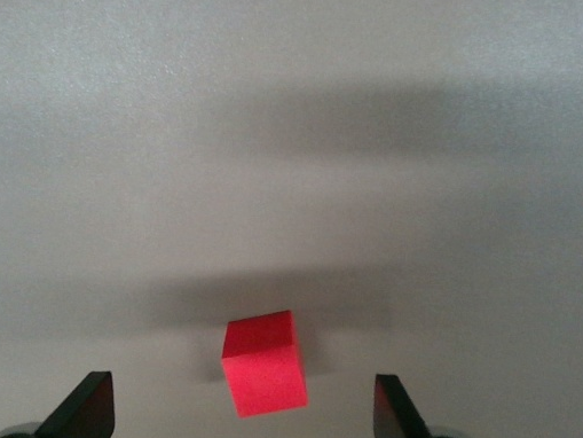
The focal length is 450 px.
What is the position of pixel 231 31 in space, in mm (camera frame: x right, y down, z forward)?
(-26, -80, 191)

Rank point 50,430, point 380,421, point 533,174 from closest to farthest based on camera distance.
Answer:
point 50,430 < point 380,421 < point 533,174

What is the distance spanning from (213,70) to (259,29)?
1.03 inches

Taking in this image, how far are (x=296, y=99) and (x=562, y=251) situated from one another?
0.15 m

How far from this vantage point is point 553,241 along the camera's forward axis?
0.22 m

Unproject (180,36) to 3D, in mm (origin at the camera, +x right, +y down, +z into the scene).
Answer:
(-48, -78, 191)

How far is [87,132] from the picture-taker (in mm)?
200

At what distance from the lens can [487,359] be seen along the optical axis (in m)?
0.24

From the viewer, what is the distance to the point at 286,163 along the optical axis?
20.6 cm

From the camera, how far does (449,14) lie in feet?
0.63

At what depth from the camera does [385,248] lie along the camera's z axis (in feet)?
0.72

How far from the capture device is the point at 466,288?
0.23 meters

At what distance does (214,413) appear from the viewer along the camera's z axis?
0.794 ft

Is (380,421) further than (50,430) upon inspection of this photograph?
Yes

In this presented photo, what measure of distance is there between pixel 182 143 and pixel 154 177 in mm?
21

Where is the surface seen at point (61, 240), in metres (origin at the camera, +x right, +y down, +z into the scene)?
(-0.114, 0.010, 0.214)

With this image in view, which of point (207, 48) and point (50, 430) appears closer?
point (50, 430)

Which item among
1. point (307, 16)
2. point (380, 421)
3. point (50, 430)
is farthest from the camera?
point (307, 16)

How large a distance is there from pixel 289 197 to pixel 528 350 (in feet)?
0.49

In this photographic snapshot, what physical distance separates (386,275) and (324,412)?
0.09 metres

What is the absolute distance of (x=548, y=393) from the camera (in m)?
0.24

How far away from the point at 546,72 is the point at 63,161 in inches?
8.68
